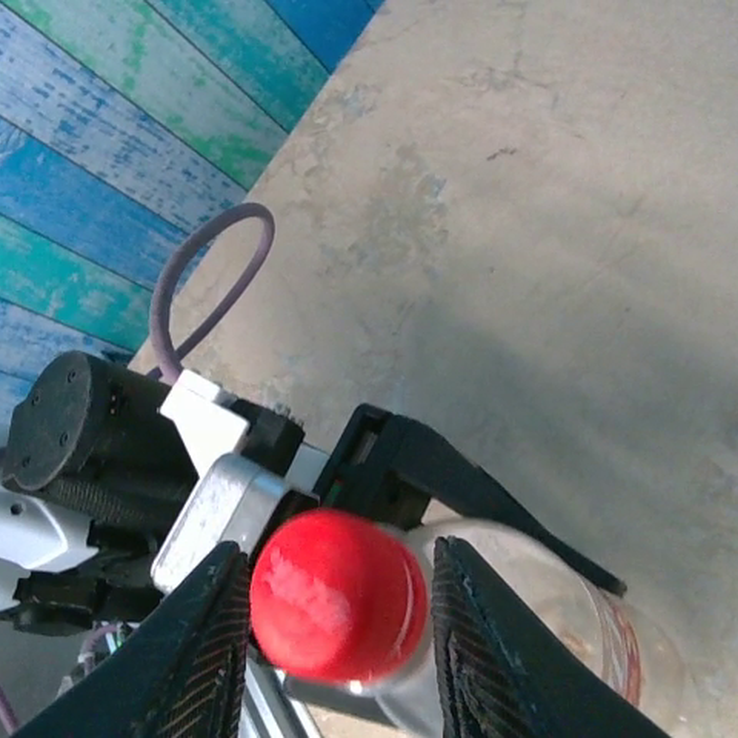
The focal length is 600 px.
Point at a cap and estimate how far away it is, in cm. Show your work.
Position in the image: (335, 595)
Edge pixels: (328, 681), (351, 515)
Size in the image = sqrt((351 - 328)^2 + (681 - 515)^2) = 168 px
Physical size ≈ 3.0 cm
Distance from the camera = focal length * physical size / size in the image = 600 * 3.0 / 168 = 10.7 cm
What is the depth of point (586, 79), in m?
0.413
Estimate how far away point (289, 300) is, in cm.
53.1
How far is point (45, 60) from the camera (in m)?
0.533
